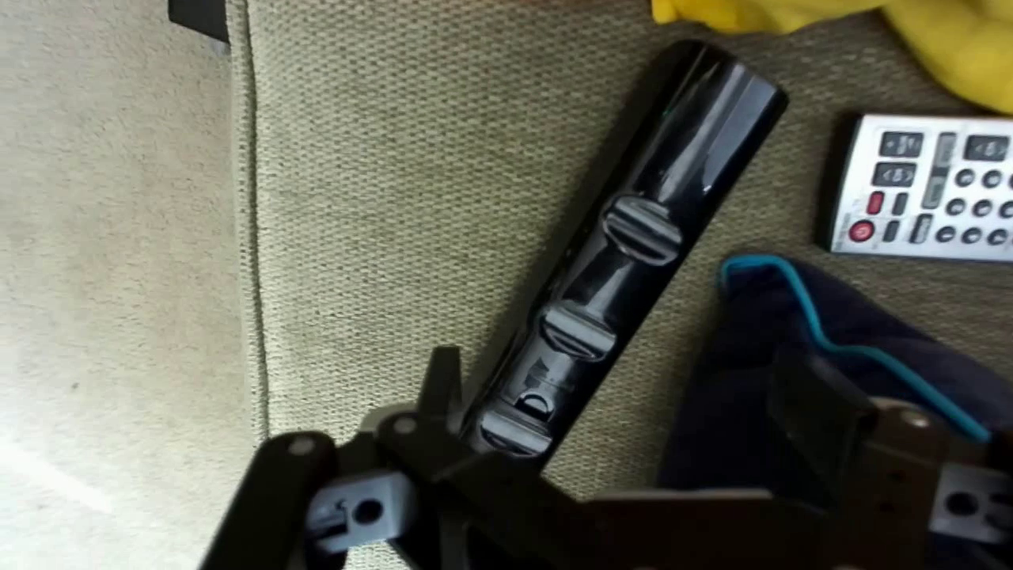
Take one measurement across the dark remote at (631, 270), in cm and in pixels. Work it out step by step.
True span: about 3.9 cm
Edges: (575, 234), (663, 291)
Span in pixels = sqrt((663 - 575)^2 + (291 - 234)^2) = 105 px
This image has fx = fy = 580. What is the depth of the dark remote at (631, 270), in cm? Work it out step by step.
Depth = focal length * true span / span in pixels = 580 * 3.9 / 105 = 21.5 cm
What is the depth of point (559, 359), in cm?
22.6
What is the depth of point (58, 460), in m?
0.891
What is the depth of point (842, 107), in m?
0.213
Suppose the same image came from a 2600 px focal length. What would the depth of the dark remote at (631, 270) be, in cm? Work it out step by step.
Depth = focal length * true span / span in pixels = 2600 * 3.9 / 105 = 96.6 cm
